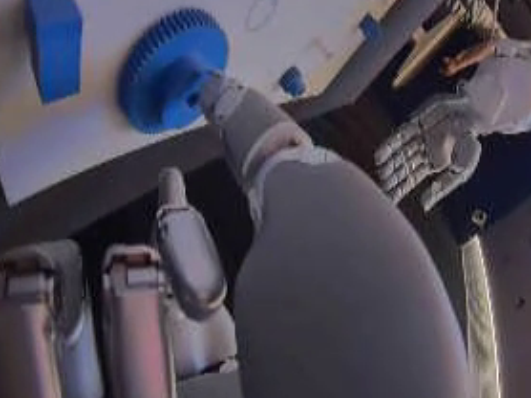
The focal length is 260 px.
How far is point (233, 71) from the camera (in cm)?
18.0
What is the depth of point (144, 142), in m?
0.171
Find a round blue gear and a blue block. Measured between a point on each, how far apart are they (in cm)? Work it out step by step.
Round blue gear: at (163, 77), depth ≈ 11.3 cm
Blue block: at (50, 10), depth ≈ 4.8 cm
Offset across the image ≈ 1.6 cm
Depth offset = 11.3 − 4.8 = 6.5 cm
Total distance = √(offset across the image² + depth offset²) = √(1.6² + 6.5²) = 6.7 cm
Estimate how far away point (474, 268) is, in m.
2.022
